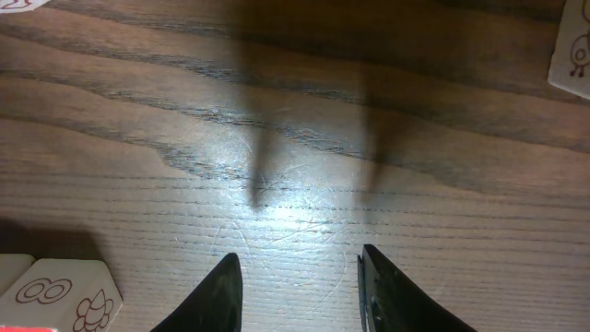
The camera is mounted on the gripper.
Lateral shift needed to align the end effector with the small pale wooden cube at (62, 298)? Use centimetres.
Left: 9.0 centimetres.

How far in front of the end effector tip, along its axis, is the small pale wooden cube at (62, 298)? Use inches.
About 0.4 inches.

